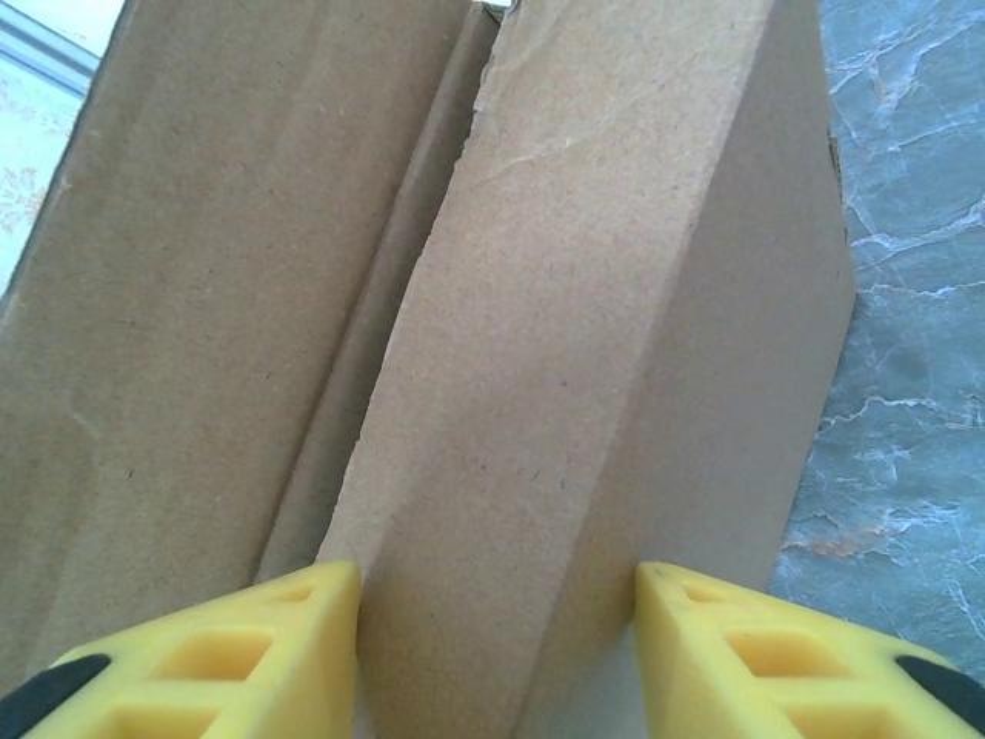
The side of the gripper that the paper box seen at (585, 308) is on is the right.
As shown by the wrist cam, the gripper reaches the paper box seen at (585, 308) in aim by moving up.
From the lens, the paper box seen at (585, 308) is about 8.6 centimeters away.
